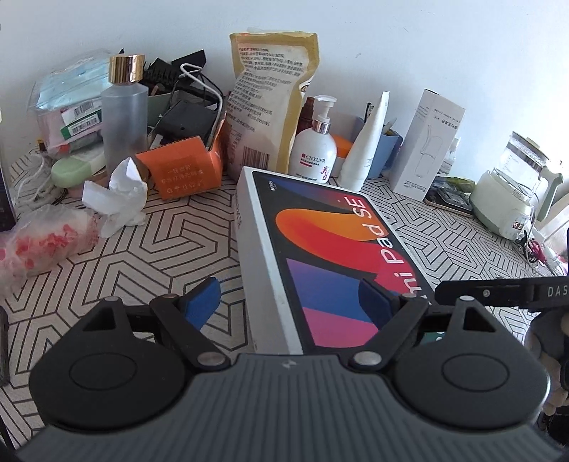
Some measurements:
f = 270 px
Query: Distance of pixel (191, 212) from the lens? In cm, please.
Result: I'd estimate 31.8 centimeters.
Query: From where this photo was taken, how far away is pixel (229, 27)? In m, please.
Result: Somewhere near 0.371 meters.
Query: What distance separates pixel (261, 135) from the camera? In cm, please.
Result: Estimated at 31.7 centimeters.
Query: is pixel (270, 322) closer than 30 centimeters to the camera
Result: Yes.
